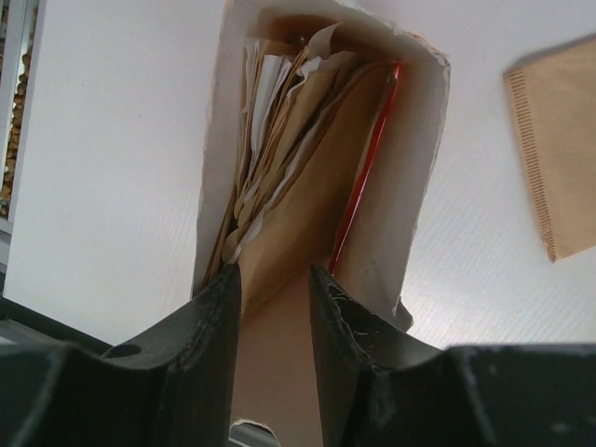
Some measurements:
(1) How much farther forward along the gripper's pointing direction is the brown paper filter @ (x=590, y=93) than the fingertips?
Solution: 9.7 cm from the fingertips.
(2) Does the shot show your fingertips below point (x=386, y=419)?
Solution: No.
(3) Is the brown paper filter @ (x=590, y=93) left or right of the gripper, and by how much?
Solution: Probably 16.0 cm to the right.
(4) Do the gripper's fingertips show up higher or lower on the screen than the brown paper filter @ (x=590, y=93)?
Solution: In the photo, the gripper's fingertips appear lower than the brown paper filter @ (x=590, y=93).
